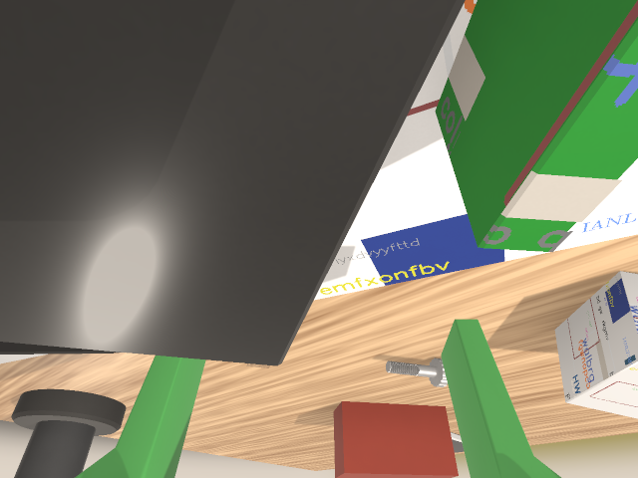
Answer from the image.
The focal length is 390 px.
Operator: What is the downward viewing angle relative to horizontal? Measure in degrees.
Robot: 38 degrees
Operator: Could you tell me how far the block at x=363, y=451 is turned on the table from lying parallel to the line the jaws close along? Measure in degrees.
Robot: 11 degrees
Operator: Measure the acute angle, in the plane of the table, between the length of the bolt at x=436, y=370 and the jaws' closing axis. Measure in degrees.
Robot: 18 degrees
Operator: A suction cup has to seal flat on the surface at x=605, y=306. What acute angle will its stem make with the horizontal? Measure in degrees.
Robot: 13 degrees
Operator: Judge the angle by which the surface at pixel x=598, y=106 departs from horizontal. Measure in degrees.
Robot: 0 degrees
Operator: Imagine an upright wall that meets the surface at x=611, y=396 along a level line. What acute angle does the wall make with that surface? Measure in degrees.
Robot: 77 degrees
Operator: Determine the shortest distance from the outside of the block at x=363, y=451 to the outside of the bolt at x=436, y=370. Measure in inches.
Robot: 4 inches
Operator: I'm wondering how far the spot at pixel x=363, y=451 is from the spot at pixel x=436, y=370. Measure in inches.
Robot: 5 inches
